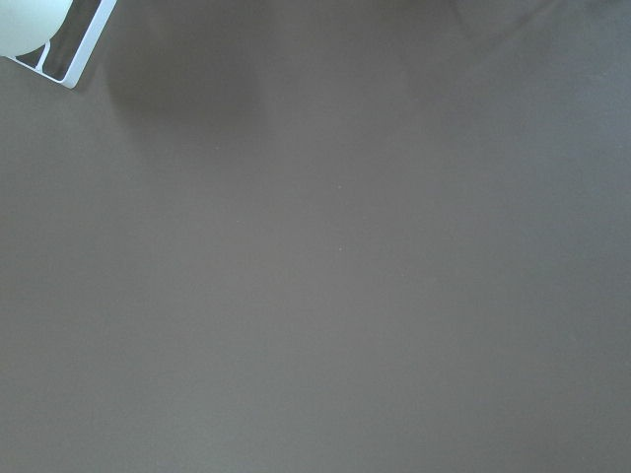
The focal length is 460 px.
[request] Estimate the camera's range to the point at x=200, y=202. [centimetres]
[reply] 35.9 centimetres
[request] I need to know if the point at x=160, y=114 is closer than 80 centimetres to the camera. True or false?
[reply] true
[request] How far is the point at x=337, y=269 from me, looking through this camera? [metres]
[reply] 0.349 metres
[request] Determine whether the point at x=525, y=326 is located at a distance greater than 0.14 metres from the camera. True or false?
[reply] true
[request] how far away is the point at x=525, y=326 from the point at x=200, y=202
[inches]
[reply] 10.3 inches
